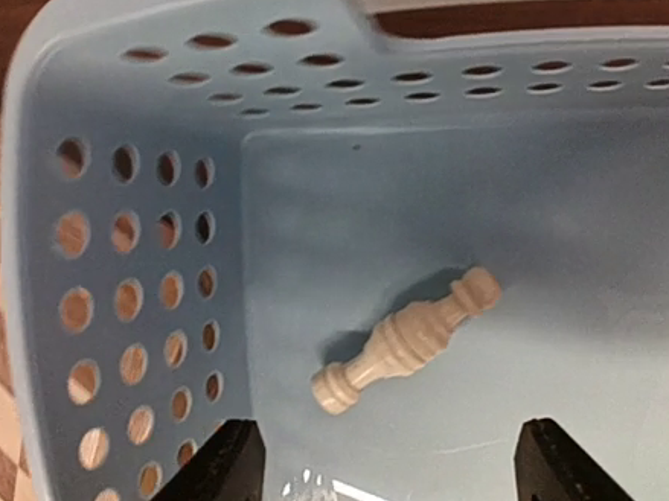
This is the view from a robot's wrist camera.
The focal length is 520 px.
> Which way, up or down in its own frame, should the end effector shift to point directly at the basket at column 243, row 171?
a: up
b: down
a
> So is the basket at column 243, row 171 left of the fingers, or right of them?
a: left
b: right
a
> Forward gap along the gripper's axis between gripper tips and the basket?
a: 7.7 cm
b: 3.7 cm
a
